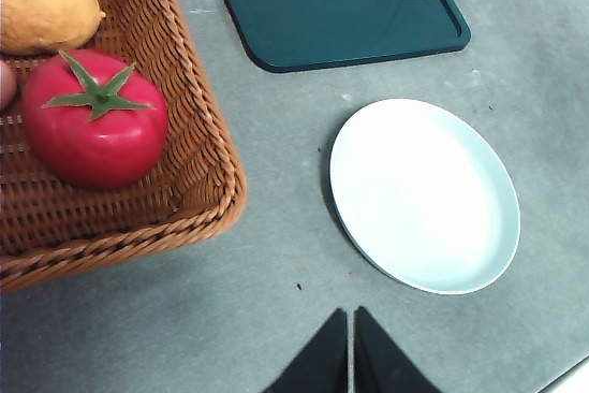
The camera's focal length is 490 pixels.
In camera coordinates, the glossy red round tomato has a depth of 27 cm.
Checking the orange fruit against the pale round plate, the farther from the camera turns out to be the pale round plate.
The width across the pale round plate works out to 19 cm.
The 3D distance between the brown woven wicker basket near (203, 178) and the orange fruit near (43, 6) comes to 14 cm.
The vector from the glossy red round tomato near (96, 119) to the pale round plate near (423, 195) has a length of 27 cm.
